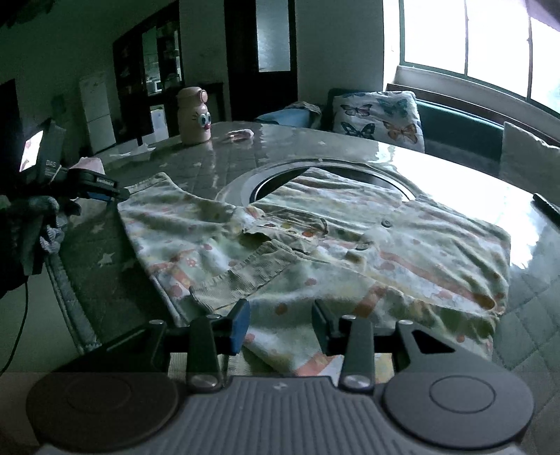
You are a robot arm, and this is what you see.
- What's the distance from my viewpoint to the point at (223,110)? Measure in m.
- about 2.629 meters
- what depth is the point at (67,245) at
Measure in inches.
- about 11.4 inches
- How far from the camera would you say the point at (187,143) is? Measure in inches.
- about 24.6 inches
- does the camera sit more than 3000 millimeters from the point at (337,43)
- no
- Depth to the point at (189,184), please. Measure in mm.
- about 415 millimeters
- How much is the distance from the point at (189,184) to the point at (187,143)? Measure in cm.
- about 28.0 centimeters
